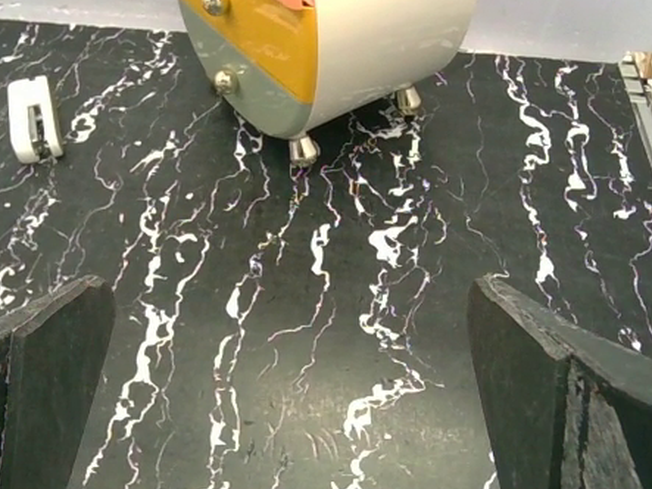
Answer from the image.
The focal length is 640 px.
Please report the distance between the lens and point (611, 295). About 486 millimeters.
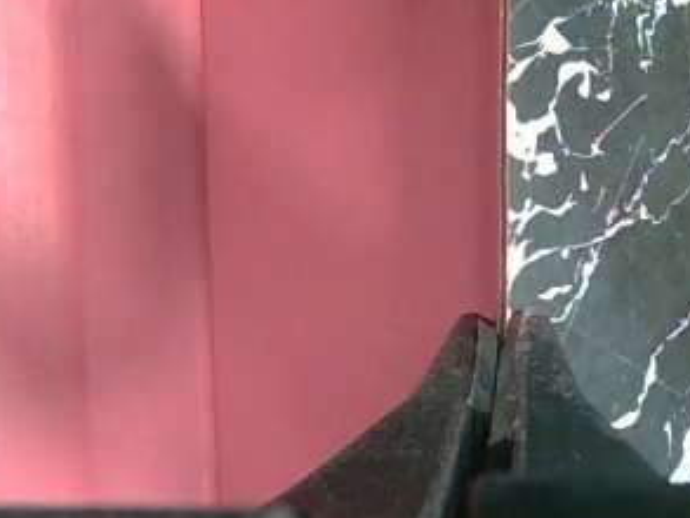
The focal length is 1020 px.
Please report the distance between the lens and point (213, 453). About 223 millimeters.
